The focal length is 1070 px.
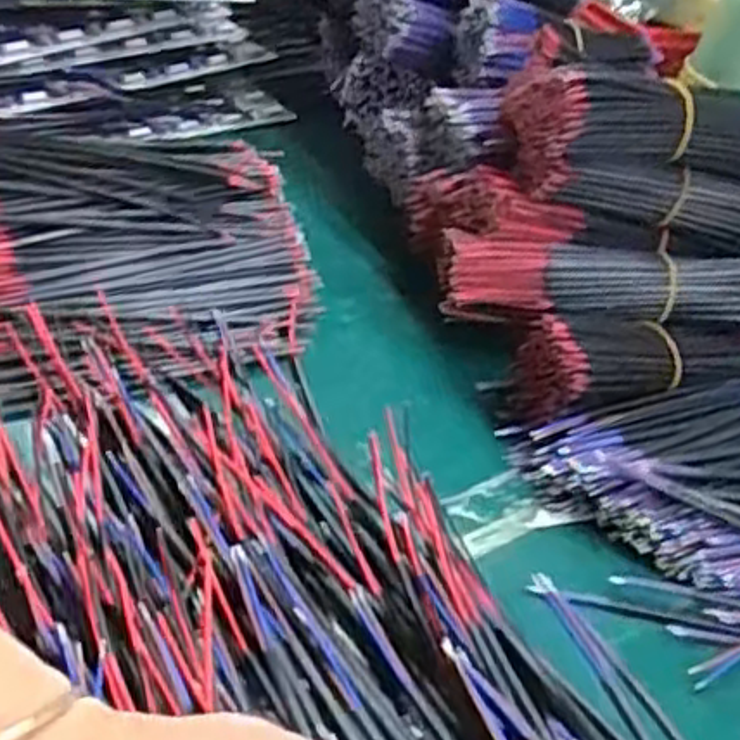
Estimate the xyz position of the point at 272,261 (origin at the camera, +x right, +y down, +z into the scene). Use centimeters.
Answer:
(-4.9, -5.5, 53.6)

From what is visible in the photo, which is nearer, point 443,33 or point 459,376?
point 459,376

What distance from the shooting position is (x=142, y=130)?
0.616 m

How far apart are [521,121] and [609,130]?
4.1cm

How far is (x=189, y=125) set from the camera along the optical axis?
64.7 centimetres

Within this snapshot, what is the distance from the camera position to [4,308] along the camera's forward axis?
17.98 inches

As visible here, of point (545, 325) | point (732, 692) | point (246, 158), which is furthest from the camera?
point (246, 158)

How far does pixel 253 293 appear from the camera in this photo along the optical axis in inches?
20.41

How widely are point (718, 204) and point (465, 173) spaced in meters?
0.132

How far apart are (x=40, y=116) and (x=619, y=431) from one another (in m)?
0.349

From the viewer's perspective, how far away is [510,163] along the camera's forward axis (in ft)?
1.829

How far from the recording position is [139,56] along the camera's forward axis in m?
0.624

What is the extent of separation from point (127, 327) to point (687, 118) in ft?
0.933

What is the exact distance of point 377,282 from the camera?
568 mm

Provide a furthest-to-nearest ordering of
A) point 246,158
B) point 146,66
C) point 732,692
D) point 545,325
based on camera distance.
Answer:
point 146,66 > point 246,158 > point 545,325 > point 732,692

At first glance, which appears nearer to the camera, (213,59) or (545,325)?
(545,325)

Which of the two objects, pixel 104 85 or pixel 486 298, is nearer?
pixel 486 298

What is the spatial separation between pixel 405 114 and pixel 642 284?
16.6 cm

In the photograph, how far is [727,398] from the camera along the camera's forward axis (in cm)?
54.2

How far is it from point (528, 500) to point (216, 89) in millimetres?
361

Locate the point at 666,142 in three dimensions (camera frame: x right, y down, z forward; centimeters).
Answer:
(14.4, -11.1, 51.8)

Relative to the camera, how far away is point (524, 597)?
17.02 inches

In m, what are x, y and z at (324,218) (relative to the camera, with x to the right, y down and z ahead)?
(-0.025, -0.083, 0.578)
